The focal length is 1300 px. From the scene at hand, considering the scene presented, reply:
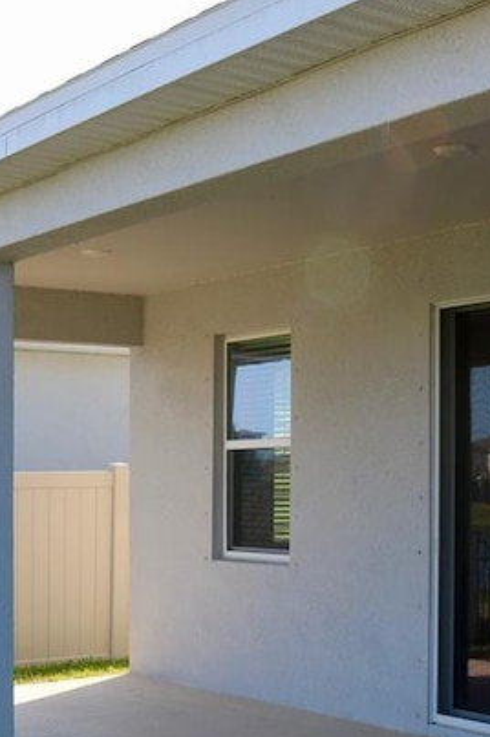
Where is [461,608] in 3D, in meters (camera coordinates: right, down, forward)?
(1.34, 1.48, 7.98)

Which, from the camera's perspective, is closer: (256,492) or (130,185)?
(130,185)

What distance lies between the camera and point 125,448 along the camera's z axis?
1673 cm

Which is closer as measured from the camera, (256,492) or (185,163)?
(185,163)

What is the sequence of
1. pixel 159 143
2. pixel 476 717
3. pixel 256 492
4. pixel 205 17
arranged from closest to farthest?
pixel 205 17 → pixel 159 143 → pixel 476 717 → pixel 256 492

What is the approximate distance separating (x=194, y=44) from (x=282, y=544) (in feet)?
18.3

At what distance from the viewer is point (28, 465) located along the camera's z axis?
16.0 meters

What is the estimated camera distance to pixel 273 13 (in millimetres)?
4281

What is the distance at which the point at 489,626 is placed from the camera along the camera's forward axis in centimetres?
777

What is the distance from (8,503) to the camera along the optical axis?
6.88 meters

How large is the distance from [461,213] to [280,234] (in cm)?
126

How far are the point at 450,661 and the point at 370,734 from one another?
0.72 metres

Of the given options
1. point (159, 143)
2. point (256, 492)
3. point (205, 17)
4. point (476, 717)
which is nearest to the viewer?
point (205, 17)

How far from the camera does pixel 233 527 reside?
10267 millimetres

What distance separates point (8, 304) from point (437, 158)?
7.98 ft

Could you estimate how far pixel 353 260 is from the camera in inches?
353

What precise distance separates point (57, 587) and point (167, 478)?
2.05 meters

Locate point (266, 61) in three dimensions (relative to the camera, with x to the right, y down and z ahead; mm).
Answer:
(70, -1037, 4575)

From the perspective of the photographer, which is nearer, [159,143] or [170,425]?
[159,143]

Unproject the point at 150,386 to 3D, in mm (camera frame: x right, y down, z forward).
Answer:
(-801, 162, 11075)

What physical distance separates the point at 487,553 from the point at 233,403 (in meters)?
3.10

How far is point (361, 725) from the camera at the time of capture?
8425 mm

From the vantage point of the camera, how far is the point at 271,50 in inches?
176
